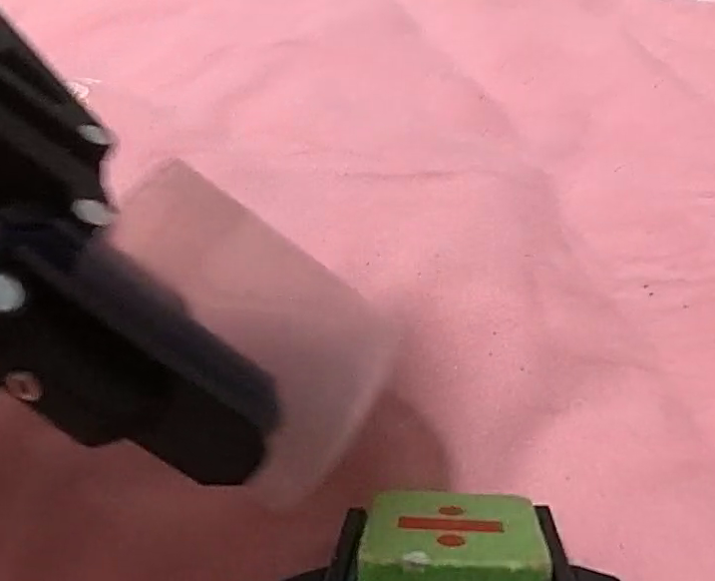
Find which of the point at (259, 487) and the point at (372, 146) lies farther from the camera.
The point at (372, 146)

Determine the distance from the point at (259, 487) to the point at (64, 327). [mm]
40 millimeters

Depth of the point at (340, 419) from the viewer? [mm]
97 millimeters

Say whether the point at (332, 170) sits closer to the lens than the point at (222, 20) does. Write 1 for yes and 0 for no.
1

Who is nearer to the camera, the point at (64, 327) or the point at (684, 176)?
The point at (64, 327)

